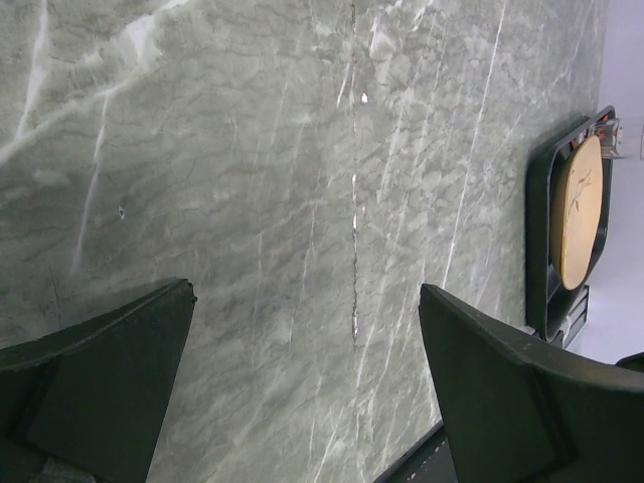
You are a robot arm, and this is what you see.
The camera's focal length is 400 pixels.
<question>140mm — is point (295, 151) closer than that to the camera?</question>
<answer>no</answer>
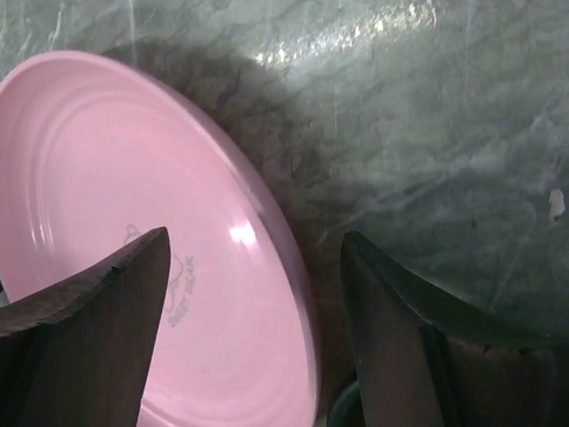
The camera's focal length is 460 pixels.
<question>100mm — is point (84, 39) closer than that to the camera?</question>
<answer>no</answer>
